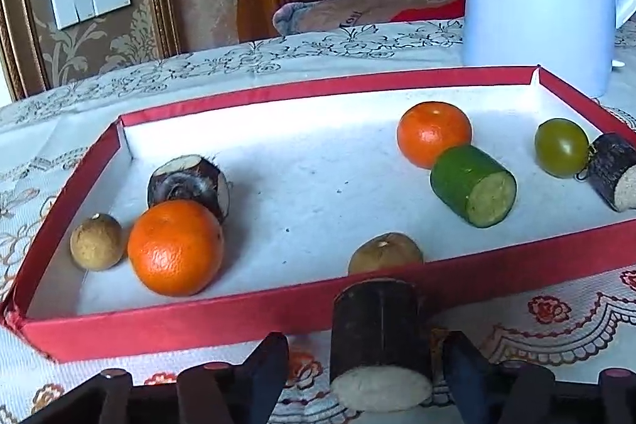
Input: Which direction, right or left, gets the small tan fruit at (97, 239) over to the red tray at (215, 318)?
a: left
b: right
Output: b
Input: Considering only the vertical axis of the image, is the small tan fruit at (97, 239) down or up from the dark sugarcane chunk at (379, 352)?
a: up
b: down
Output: a
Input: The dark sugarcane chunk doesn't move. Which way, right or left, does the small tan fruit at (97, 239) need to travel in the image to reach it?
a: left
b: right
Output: b
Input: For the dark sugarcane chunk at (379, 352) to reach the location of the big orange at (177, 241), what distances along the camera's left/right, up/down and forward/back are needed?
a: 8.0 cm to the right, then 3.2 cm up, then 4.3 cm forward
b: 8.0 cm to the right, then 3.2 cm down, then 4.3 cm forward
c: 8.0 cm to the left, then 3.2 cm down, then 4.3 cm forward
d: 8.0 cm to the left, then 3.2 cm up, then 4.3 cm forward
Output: d
